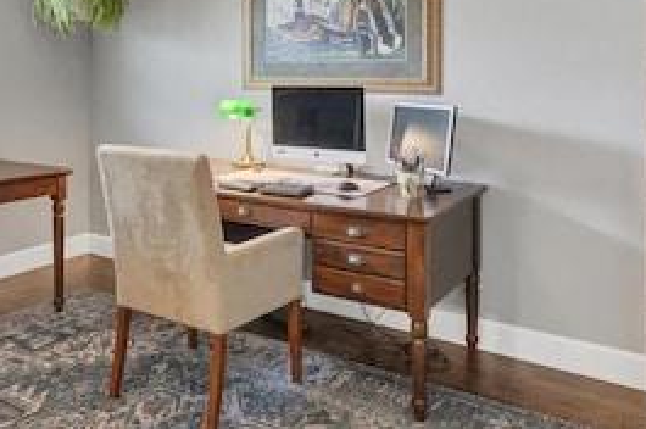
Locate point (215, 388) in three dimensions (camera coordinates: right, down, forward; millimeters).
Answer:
(-373, 565, 2441)

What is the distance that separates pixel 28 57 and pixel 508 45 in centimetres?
274

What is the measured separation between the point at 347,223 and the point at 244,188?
0.52 m

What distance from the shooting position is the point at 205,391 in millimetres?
2785

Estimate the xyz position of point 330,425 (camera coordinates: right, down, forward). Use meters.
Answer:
(0.00, 0.71, 2.62)

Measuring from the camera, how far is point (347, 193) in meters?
2.96

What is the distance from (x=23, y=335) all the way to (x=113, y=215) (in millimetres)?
1046

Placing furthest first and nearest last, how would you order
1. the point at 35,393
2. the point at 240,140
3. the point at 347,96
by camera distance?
the point at 240,140
the point at 347,96
the point at 35,393

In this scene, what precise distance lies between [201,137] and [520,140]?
5.90 feet

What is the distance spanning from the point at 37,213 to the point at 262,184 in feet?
6.03

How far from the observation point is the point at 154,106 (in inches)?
163

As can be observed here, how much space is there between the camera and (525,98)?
3.08 metres

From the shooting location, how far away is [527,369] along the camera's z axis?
3187 millimetres

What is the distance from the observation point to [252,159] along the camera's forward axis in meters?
3.68

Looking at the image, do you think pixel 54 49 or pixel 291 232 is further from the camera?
pixel 54 49

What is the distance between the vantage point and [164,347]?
3147mm

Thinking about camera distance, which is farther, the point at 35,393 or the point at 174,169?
the point at 35,393

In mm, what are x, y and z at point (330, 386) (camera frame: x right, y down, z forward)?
(7, 644, 2905)

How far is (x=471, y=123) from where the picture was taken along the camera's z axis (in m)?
3.21

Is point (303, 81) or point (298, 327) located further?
point (303, 81)

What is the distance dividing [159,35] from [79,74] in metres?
0.68

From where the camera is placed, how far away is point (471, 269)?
10.6ft

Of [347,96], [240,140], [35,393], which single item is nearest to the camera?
[35,393]
